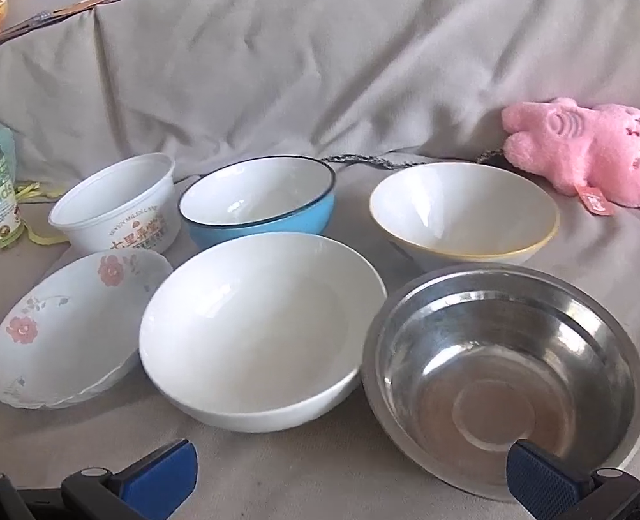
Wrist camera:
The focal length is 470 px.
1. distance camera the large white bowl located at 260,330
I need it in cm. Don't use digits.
Thirty-four centimetres.
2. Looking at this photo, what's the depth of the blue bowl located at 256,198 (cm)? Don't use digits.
Forty-seven centimetres.
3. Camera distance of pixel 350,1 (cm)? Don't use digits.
Fifty-four centimetres.
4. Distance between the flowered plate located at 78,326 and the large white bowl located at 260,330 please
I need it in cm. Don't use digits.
Nineteen centimetres.
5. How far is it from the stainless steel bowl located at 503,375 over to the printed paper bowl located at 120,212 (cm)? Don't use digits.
Thirty-five centimetres.
